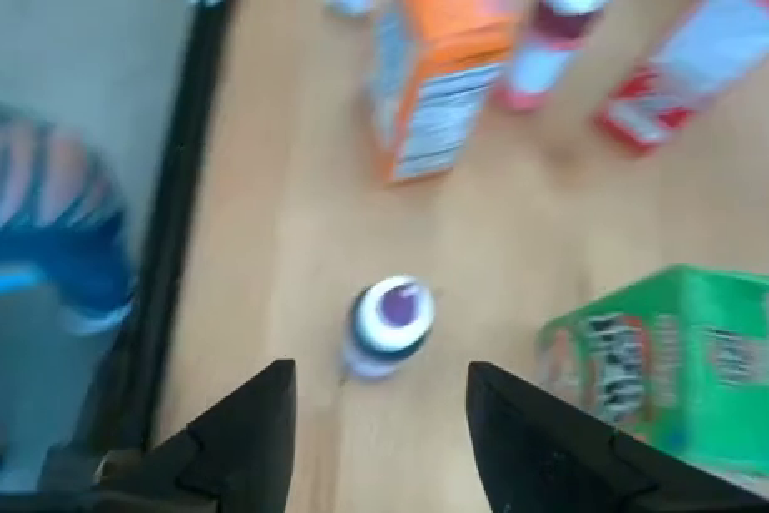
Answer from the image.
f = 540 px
fingertip move to the orange box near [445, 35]: 3.3 cm right; 7.6 cm up; 14.4 cm forward
